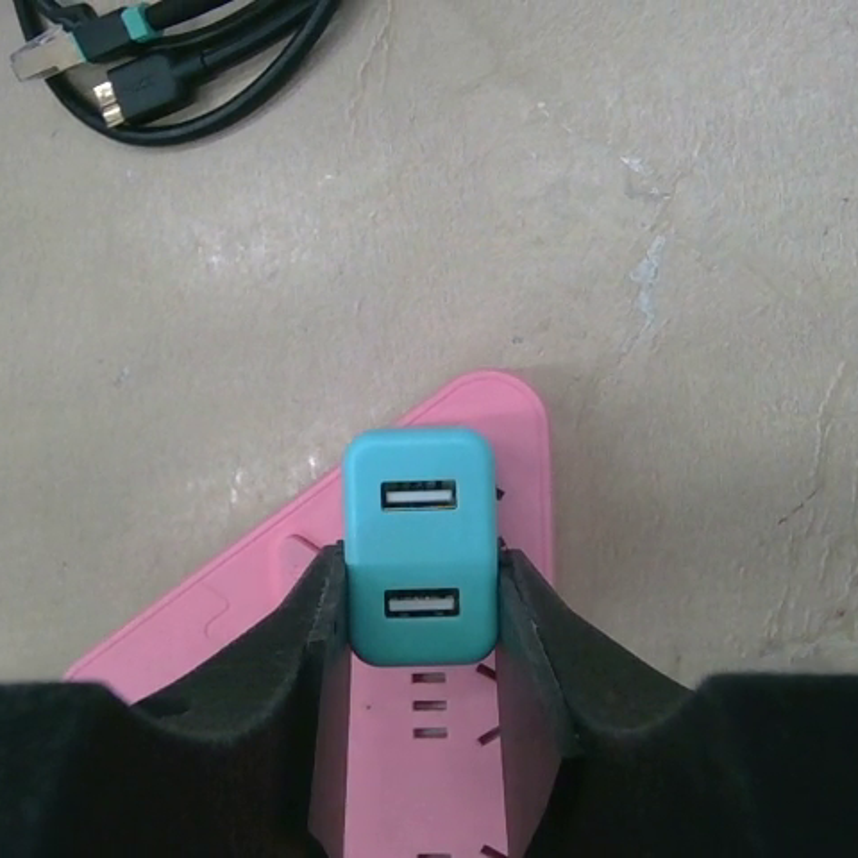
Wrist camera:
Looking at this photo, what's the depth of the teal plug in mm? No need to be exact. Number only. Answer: 129
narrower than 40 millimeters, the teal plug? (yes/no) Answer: yes
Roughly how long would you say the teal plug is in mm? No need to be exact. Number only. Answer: 40
